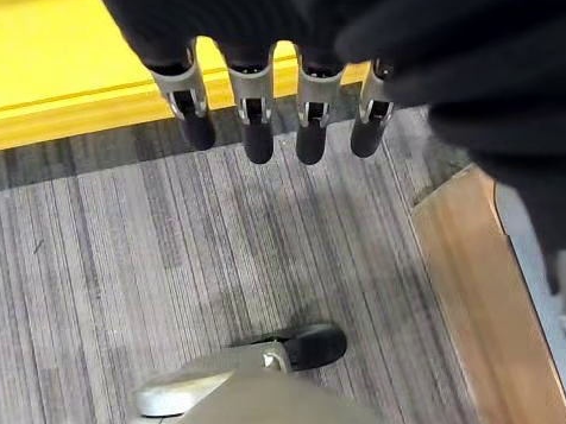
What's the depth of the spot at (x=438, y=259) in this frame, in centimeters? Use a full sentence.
Relative to the camera, the spot at (x=438, y=259) sits at a depth of 56.9 centimeters.
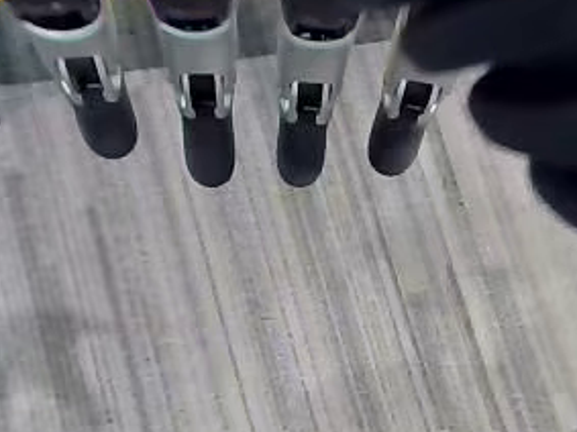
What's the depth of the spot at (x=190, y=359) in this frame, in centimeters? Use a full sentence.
Relative to the camera, the spot at (x=190, y=359) sits at a depth of 58.1 centimeters.
